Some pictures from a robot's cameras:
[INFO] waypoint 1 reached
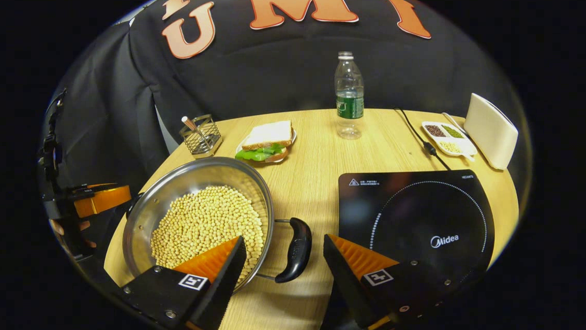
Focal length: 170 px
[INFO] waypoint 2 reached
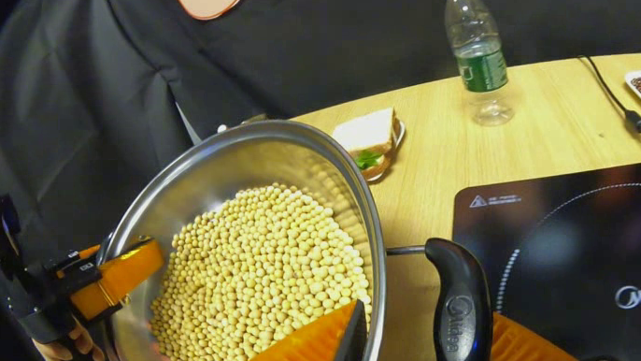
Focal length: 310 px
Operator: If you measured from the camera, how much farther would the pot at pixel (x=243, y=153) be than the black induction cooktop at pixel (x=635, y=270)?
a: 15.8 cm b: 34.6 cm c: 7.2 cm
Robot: a
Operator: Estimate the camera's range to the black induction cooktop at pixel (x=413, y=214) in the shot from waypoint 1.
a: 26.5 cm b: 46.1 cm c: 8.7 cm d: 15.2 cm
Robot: d
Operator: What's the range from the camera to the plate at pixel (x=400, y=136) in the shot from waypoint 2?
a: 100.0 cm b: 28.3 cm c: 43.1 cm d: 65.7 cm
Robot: c
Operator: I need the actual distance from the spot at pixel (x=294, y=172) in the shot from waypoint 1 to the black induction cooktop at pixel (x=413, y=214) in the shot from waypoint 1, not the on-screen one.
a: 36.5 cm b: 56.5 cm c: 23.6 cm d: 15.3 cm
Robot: c
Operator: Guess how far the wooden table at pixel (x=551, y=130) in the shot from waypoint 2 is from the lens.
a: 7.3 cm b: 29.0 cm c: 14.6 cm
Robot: b
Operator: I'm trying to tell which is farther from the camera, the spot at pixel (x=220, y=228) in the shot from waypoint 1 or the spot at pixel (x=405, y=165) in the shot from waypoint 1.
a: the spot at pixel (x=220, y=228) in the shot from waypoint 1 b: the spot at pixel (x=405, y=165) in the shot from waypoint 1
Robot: b
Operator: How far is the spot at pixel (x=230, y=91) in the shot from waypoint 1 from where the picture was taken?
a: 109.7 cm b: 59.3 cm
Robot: b
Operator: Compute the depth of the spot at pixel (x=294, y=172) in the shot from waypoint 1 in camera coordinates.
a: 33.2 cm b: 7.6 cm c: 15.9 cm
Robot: a
